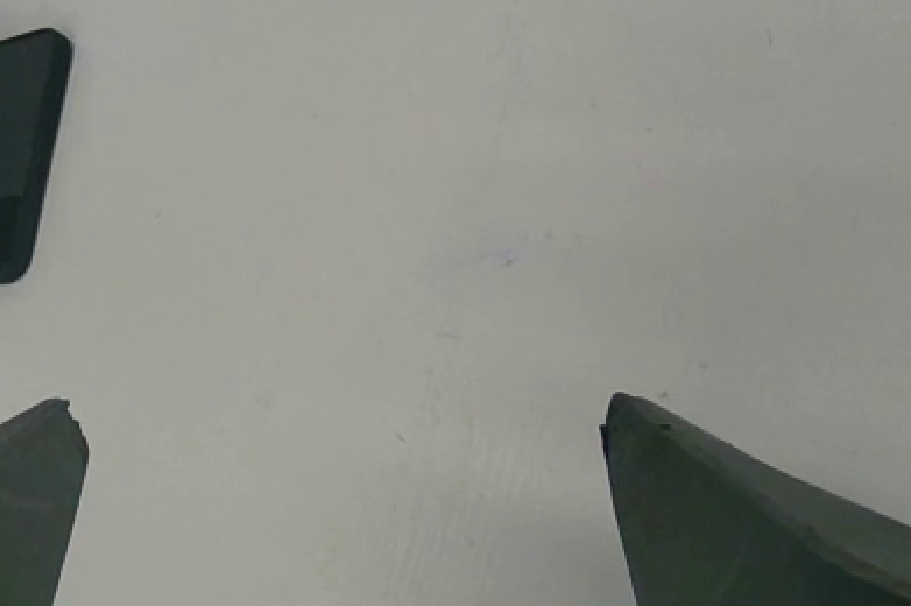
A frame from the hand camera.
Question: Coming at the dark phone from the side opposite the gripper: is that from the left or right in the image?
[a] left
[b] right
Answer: a

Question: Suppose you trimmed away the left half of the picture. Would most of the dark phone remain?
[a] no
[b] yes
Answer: a

